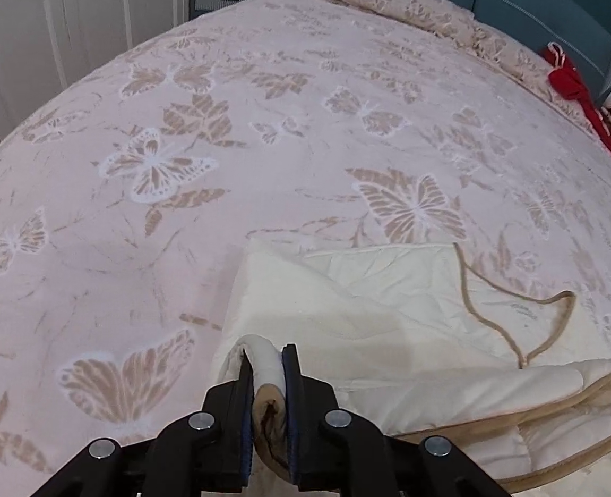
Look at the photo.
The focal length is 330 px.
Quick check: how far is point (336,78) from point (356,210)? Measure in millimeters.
322 mm
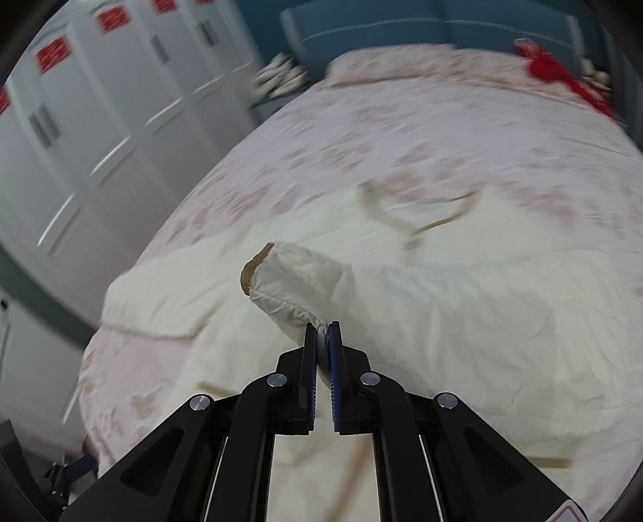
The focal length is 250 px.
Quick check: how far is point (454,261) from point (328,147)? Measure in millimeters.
452 mm
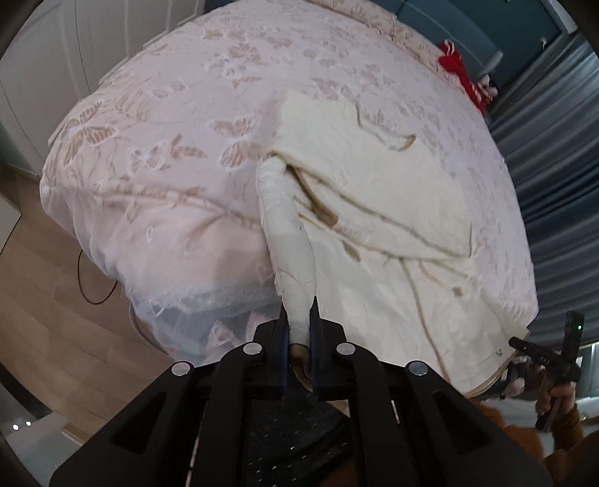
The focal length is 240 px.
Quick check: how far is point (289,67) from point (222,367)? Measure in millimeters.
651 mm
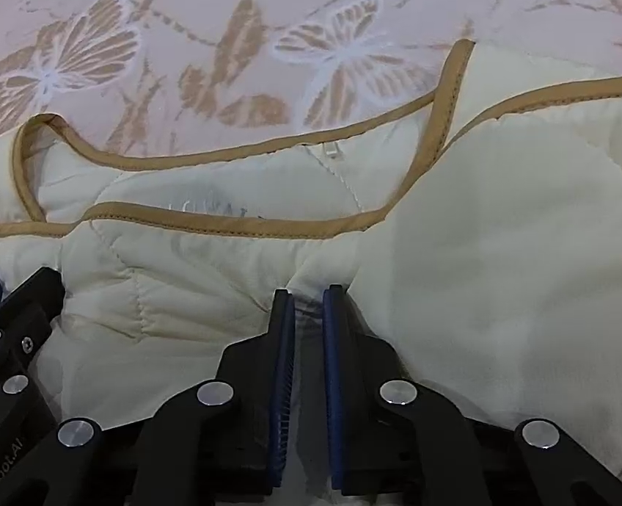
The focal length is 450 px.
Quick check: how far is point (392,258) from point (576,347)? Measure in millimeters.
48 mm
